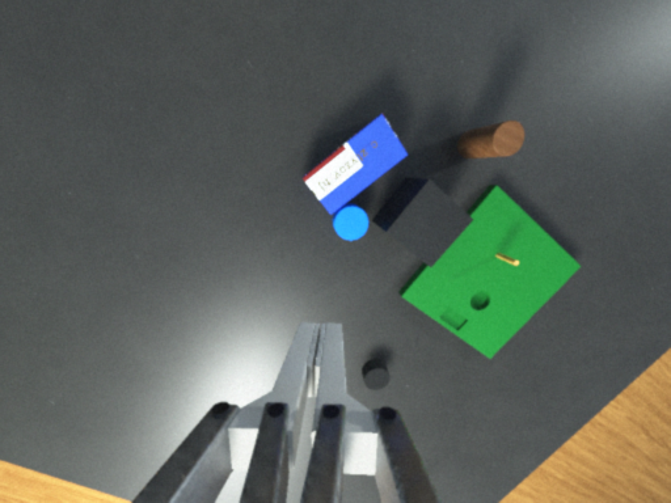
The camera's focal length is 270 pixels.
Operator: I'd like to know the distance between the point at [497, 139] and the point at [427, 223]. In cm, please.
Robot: 8.7 cm
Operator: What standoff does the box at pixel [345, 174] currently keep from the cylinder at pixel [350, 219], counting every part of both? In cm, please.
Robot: 0.4 cm
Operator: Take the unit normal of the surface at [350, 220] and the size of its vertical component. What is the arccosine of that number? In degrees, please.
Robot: 0°
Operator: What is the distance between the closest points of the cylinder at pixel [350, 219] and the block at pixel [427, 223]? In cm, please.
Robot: 0.8 cm
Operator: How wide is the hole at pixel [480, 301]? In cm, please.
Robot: 2.5 cm
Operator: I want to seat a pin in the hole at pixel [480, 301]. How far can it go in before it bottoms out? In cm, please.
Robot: 0.8 cm
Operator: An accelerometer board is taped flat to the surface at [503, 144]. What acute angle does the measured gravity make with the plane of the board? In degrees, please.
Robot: 89°
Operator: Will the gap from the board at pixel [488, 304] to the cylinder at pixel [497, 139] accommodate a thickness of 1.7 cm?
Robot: Yes
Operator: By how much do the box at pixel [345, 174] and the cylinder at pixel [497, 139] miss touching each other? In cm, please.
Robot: 6.3 cm
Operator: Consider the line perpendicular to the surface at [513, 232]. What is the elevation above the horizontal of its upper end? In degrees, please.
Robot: 90°
